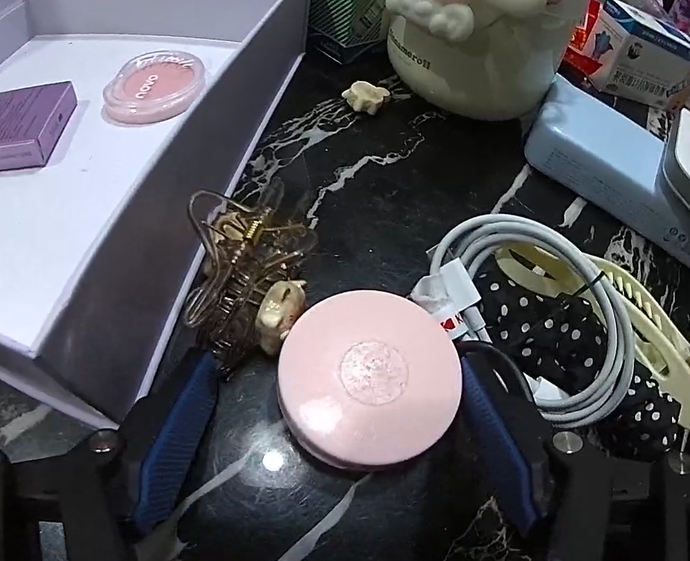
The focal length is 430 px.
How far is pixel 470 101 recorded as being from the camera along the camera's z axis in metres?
0.191

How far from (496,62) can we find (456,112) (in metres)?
0.039

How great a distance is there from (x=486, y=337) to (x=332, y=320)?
0.174 ft

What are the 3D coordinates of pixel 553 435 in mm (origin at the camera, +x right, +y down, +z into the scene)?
(44, 34, 79)

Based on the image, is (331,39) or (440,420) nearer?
(440,420)

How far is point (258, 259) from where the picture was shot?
12.3cm

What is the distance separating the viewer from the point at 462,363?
0.116 meters

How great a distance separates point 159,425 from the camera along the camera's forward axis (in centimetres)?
8.2

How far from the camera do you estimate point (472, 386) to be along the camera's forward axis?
0.108 meters

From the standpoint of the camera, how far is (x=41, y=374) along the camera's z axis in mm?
73

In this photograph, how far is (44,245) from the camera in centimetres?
13.6

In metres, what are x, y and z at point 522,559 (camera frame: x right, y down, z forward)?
(0.055, 0.088, 0.104)

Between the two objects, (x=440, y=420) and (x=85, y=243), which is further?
(x=85, y=243)

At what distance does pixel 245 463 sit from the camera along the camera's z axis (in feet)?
0.370

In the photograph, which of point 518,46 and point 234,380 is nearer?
point 234,380

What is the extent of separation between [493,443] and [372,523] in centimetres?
4.4

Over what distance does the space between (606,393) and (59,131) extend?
0.248 metres

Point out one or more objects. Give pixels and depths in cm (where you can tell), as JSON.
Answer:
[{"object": "open lilac box", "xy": [195, 164], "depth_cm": 12.0}, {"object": "cream character bottle", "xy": [486, 4], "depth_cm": 13.6}, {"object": "black marble table", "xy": [334, 164], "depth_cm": 18.1}, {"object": "gold wire clip", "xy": [243, 261]}, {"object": "coiled white cable", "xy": [577, 261]}, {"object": "blush pan", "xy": [157, 87], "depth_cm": 17.7}]
